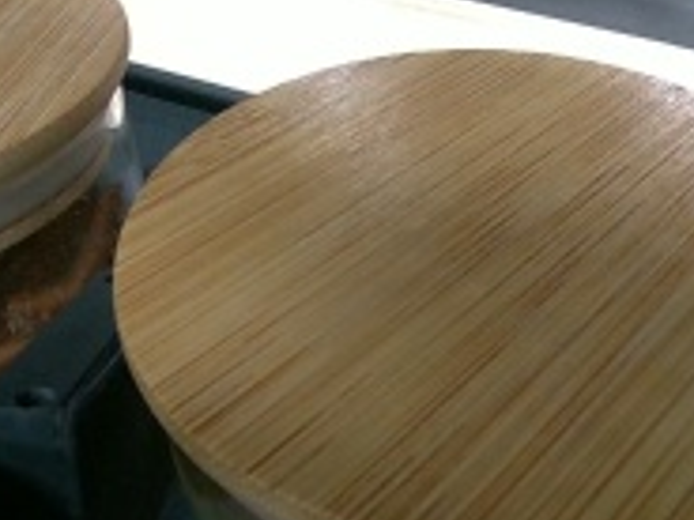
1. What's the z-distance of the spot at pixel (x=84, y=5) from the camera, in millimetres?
120 mm, roughly.
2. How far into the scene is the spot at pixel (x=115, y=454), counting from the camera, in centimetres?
The depth is 7.2 cm.
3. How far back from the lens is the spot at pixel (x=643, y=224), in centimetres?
I'd say 6.2 cm.
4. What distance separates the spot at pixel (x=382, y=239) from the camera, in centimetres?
Looks like 6.2 cm.
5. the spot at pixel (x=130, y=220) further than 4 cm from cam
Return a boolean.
true
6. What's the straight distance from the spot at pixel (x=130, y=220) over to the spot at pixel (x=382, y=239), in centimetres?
Just about 2.0 cm.
